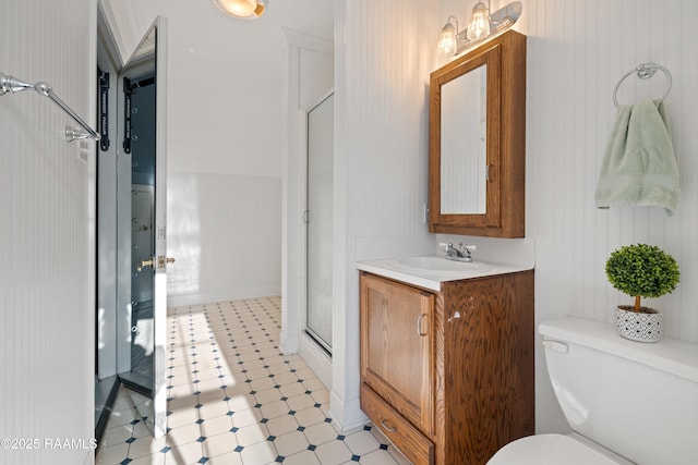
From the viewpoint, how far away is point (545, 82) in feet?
4.78

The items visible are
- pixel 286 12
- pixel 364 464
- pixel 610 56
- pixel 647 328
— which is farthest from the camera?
pixel 286 12

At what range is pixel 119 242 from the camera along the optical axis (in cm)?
206

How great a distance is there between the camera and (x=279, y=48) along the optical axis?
2.84m

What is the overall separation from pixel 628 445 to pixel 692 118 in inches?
42.4

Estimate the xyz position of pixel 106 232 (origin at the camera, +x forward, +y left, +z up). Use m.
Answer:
(2.03, 1.56, 0.00)

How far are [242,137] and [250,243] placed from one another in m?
1.44

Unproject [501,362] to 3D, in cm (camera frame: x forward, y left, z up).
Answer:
(139, -67, -57)

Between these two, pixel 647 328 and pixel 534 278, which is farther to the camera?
pixel 534 278

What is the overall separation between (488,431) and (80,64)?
2.19 metres

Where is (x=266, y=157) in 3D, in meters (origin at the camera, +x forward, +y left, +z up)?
(4.38, 1.14, 1.04)

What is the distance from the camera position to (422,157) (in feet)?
6.40

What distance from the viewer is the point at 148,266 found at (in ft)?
5.53

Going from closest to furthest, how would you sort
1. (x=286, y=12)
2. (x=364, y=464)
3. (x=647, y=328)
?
1. (x=647, y=328)
2. (x=364, y=464)
3. (x=286, y=12)

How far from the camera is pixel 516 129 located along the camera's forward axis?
150cm

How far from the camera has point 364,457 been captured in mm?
1533

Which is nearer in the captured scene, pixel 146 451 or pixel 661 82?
pixel 661 82

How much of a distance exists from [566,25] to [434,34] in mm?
798

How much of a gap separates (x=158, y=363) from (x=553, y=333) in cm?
182

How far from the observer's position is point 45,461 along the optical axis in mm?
880

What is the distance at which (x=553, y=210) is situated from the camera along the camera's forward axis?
4.71ft

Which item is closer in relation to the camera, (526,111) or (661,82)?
(661,82)

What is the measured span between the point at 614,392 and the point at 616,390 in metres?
0.01
